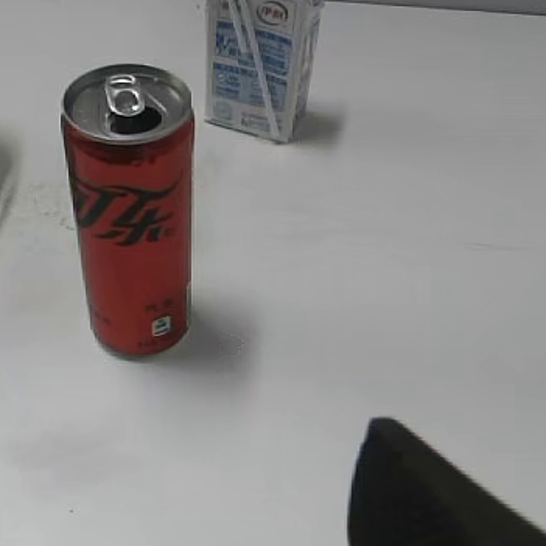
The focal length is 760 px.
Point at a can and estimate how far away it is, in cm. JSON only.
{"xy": [126, 112], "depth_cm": 32.3}
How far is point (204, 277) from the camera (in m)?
0.46
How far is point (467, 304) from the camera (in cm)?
43.7
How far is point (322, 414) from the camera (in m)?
0.39
